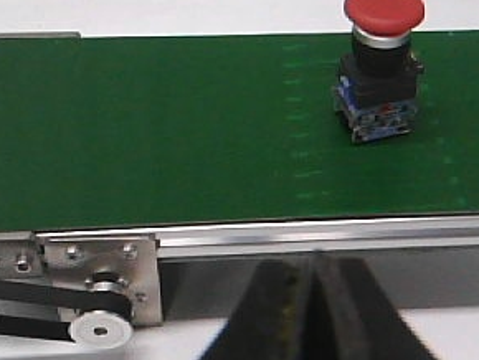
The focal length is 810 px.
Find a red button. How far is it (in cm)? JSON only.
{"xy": [387, 10], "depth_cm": 37.4}
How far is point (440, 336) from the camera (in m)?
0.411
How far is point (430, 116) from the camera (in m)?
0.430
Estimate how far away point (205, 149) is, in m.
0.407
